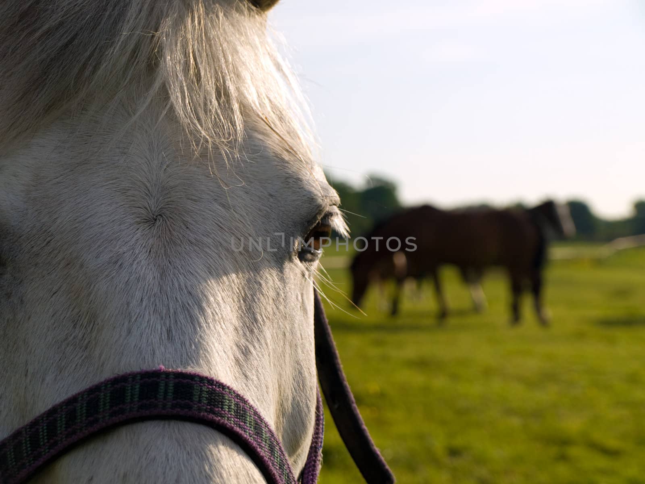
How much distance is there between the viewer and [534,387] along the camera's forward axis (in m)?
5.82

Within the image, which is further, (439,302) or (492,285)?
(492,285)

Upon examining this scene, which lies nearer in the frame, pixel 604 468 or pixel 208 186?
pixel 208 186

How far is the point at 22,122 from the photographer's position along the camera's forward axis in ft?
3.19

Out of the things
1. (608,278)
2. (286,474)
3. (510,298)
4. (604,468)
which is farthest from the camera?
(608,278)

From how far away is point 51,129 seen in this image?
99cm

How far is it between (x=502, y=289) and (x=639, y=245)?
16.5m

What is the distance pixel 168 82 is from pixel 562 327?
9.71 m

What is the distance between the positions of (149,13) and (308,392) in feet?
2.83

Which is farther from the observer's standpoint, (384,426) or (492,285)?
(492,285)

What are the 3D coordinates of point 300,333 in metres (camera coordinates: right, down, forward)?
(-0.05, 0.20, 1.15)

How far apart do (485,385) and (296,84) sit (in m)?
5.16

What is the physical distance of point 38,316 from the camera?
2.90 ft

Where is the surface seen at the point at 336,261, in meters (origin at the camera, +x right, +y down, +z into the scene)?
(0.63, 0.85, 23.73)

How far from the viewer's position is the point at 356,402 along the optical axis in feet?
17.5

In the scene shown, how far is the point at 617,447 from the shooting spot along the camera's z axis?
13.8ft

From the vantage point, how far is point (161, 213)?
92 cm

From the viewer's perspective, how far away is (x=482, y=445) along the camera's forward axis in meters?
4.16

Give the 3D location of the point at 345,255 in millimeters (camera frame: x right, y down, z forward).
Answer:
(1303, 759, 30094)

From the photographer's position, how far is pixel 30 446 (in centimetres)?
81

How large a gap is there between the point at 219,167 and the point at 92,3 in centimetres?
43

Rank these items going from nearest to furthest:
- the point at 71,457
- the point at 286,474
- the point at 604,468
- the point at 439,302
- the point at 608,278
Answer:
1. the point at 71,457
2. the point at 286,474
3. the point at 604,468
4. the point at 439,302
5. the point at 608,278

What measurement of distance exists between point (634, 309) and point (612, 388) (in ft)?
19.3
